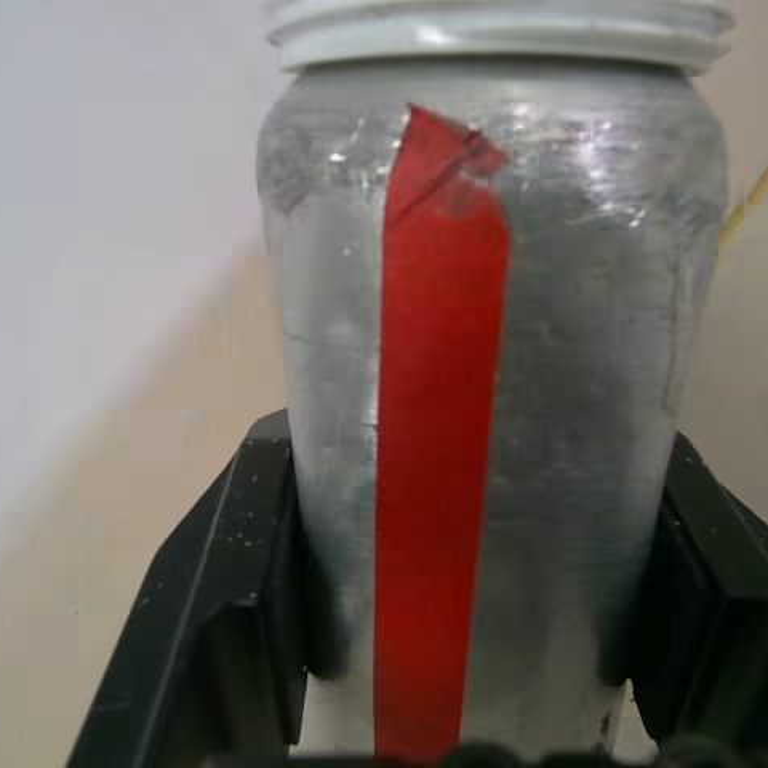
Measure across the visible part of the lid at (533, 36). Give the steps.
Real size ~ 4.2 cm
Opposite edges: (269, 36), (720, 36)
Size in pixels = 720 - 269 = 451 px
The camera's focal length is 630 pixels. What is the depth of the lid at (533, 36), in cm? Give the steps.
Distance = focal length * real size / size in pixels = 630 * 4.2 / 451 = 5.9 cm
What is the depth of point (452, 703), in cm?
6.7
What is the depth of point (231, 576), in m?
0.06
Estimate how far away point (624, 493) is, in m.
0.06
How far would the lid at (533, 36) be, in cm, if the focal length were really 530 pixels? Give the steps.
Distance = focal length * real size / size in pixels = 530 * 4.2 / 451 = 4.9 cm
